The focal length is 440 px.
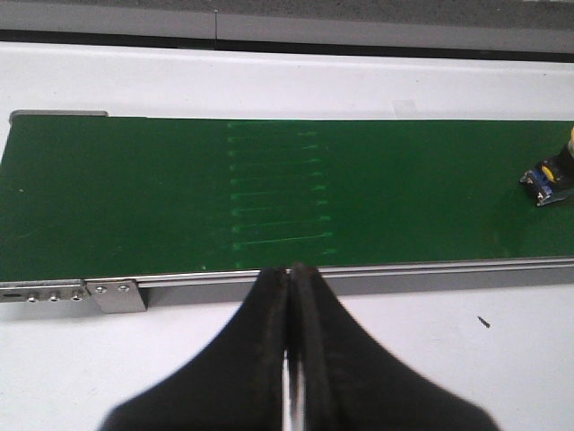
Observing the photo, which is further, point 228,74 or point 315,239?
point 228,74

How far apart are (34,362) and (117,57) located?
33.6 centimetres

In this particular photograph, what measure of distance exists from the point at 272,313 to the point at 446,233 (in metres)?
0.308

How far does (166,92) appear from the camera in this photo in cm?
49.5

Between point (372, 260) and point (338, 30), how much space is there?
1.035ft

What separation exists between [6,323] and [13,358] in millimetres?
29

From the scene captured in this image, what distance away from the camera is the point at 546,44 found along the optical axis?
0.589m

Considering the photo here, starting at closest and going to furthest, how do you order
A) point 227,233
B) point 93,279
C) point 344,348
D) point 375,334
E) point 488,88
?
point 344,348 < point 93,279 < point 227,233 < point 375,334 < point 488,88

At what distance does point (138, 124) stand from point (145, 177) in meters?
0.056

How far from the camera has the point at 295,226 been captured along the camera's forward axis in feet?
1.158

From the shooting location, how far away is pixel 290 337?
0.100 meters

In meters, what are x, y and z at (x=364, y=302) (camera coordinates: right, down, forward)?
(0.070, 0.097, 0.401)

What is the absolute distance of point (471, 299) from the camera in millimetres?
416

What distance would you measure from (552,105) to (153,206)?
50.9 centimetres

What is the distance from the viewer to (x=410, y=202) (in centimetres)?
37.9

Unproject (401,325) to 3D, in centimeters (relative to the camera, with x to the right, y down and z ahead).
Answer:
(10.1, 11.6, 39.4)

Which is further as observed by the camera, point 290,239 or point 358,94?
point 358,94

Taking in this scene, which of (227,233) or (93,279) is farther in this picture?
(227,233)

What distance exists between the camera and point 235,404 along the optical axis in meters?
0.058

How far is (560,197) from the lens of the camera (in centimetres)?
38.7

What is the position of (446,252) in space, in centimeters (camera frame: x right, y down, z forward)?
(12.8, 4.6, 35.7)

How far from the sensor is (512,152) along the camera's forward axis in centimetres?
42.2

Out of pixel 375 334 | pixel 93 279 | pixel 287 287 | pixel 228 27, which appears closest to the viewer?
pixel 287 287
